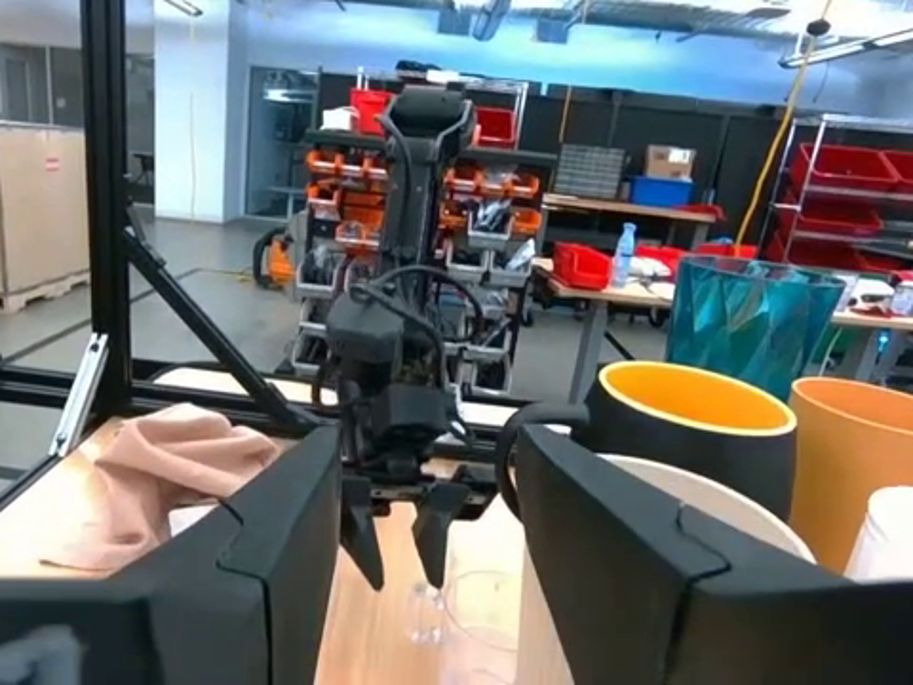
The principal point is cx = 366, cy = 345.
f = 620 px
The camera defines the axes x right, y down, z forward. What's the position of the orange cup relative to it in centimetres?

24.4, 4.4, 28.9

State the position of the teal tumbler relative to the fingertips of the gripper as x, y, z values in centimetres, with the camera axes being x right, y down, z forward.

20.6, -3.7, 23.7

